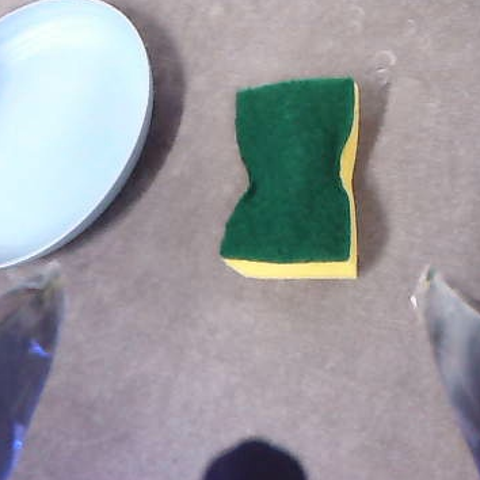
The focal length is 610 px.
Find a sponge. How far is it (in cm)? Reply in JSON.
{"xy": [290, 228], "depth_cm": 29.4}
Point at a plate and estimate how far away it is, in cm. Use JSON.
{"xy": [27, 133], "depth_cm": 43.2}
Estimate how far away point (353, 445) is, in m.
0.07
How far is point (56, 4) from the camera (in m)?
0.44
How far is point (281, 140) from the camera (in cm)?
31.5
